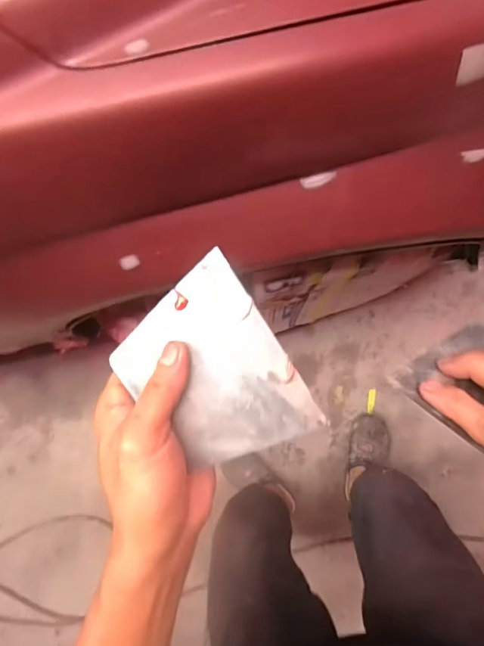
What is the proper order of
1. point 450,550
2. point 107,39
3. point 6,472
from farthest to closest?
point 6,472 > point 450,550 > point 107,39

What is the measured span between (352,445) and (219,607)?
0.69 m

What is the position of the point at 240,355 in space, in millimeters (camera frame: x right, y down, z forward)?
(-1, 21, 276)

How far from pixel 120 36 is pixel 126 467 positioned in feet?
1.02

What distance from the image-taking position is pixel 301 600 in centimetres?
64.1

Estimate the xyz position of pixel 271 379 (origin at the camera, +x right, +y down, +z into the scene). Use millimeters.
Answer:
(19, 37, 275)

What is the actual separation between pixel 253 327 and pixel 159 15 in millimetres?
253

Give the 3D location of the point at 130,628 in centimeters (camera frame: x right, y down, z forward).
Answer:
(-6.9, 18.8, 26.1)

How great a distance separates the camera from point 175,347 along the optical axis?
0.27 meters

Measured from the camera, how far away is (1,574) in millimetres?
1333

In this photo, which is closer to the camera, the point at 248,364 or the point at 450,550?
the point at 248,364

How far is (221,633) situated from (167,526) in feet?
1.47

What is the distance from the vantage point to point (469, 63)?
36.9 centimetres

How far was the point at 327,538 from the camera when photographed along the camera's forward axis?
1.17 m

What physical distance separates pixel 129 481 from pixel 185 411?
5.7cm

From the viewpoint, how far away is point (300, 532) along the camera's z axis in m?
1.18

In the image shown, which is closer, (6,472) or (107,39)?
(107,39)

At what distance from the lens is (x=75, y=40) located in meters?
0.32

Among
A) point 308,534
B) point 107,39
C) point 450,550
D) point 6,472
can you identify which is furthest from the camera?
point 6,472

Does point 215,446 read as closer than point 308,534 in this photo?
Yes

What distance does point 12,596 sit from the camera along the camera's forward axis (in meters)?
1.34

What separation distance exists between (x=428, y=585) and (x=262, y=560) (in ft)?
0.79

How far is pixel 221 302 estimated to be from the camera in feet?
0.90
